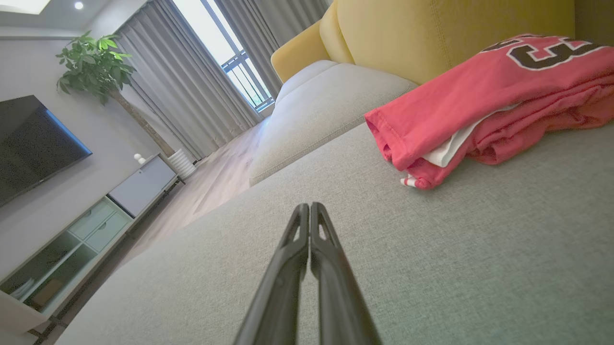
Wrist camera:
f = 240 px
Does the camera see pixel x=406, y=184 at a greater distance than pixel x=191, y=188? (Y/N)
Answer: N
Does the camera see pixel x=241, y=124 at a greater distance than pixel x=523, y=110? (Y/N)
Answer: Y
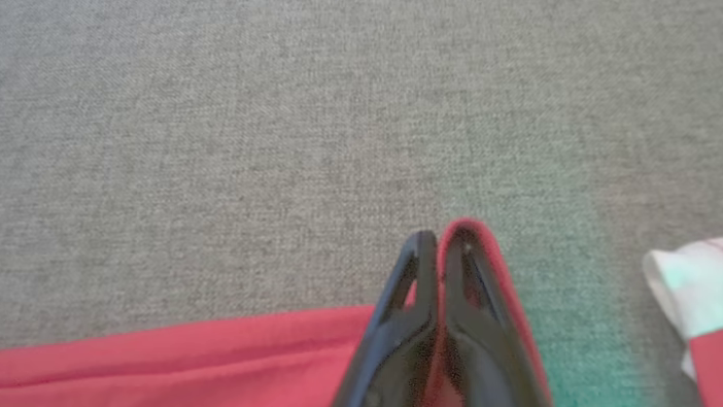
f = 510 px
Does the camera see pixel x=528, y=184 at a greater distance than pixel x=15, y=202? (Y/N)
Answer: N
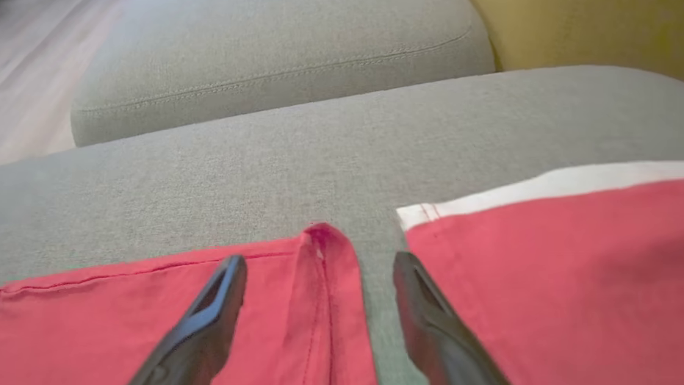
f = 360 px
Does the camera see pixel x=60, y=248 at a greater distance than pixel x=573, y=1? (Y/N)
Answer: N
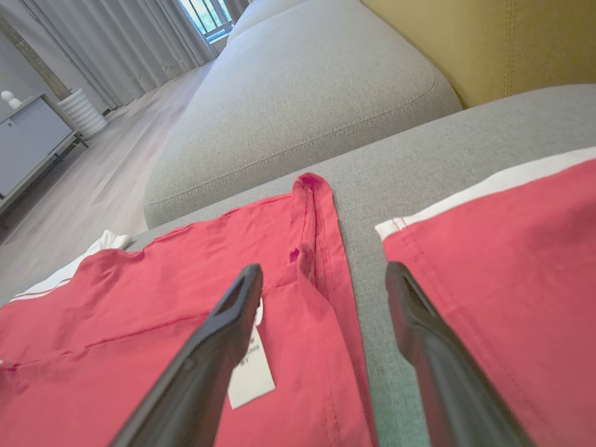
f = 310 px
Does the camera see pixel x=567, y=89 at a greater distance than pixel x=31, y=75? (Y/N)
Answer: N
